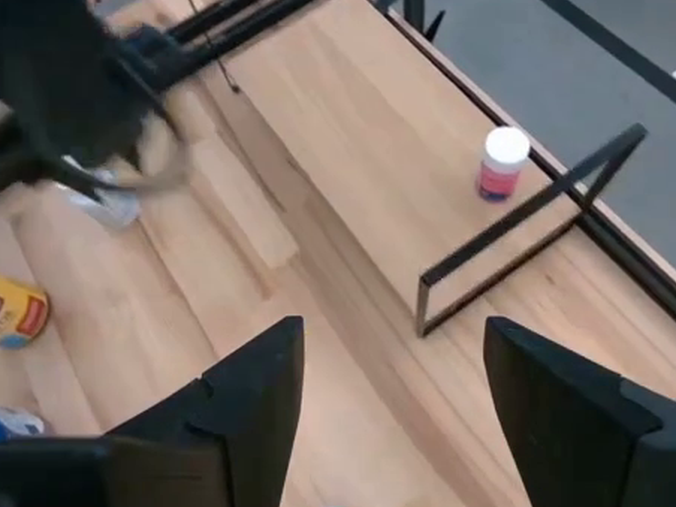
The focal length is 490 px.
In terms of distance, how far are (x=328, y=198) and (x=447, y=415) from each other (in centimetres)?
24.7

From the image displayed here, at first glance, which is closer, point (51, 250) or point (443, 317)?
point (443, 317)

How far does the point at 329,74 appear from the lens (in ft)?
1.884

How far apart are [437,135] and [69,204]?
455 millimetres

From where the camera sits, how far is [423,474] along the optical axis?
1.455ft

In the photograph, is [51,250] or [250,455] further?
[51,250]

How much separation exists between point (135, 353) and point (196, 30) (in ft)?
1.449

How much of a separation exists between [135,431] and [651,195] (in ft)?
5.418

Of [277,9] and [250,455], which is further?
[277,9]

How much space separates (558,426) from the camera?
74 millimetres

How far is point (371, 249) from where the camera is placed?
486 mm

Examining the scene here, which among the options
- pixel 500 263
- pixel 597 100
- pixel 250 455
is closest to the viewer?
pixel 250 455

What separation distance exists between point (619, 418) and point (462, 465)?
42.6 cm

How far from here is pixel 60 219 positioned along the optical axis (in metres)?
0.604

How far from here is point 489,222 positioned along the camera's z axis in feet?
1.565

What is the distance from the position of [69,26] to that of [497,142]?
327 mm

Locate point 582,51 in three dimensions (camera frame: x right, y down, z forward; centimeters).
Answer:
(83.3, -68.7, 161.3)

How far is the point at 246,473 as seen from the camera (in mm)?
67

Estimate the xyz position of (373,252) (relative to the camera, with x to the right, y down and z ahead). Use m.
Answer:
(0.035, -0.001, 0.484)

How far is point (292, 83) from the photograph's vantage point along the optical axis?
0.577 metres

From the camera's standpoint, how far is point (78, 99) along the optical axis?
0.254 metres

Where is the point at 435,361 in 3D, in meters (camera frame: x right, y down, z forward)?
(0.098, 0.107, 0.480)

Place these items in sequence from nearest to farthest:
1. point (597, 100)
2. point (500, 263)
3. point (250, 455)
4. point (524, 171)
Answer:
point (250, 455) → point (500, 263) → point (524, 171) → point (597, 100)
